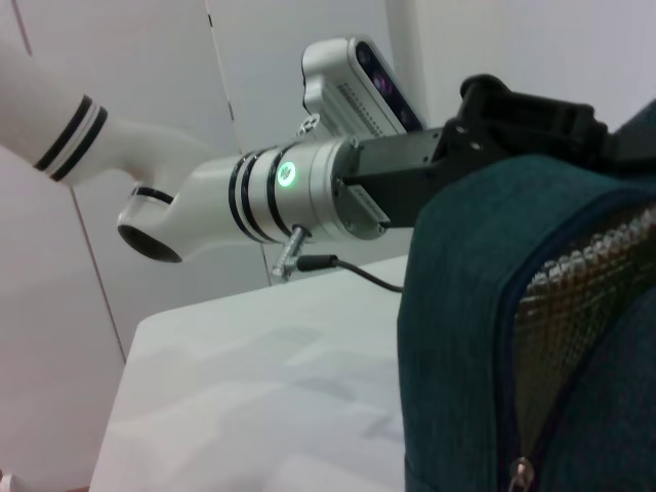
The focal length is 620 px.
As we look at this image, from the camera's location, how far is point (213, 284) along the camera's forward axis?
1.299 metres

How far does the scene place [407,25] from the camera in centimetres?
123.4

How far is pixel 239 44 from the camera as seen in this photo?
1.203m

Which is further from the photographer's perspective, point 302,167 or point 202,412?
point 202,412

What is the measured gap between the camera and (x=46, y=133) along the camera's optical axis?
361 mm

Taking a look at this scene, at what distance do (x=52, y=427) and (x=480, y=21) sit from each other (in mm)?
1182

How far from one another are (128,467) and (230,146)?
939 millimetres

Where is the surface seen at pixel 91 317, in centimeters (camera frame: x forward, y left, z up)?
(128.3, 49.9, -14.1)

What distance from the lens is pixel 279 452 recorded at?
0.382 metres

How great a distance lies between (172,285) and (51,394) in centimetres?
35.2

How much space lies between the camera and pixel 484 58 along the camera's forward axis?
3.046 ft

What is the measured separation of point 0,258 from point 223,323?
2.732 ft

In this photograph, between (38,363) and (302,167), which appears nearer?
(302,167)

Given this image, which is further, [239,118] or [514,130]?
[239,118]

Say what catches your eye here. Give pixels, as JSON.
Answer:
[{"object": "bag", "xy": [482, 308]}]

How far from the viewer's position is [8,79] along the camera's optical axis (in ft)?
1.150

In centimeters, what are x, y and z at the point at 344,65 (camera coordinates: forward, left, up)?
(31.9, -0.5, 9.4)

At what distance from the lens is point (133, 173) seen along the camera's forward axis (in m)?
0.390
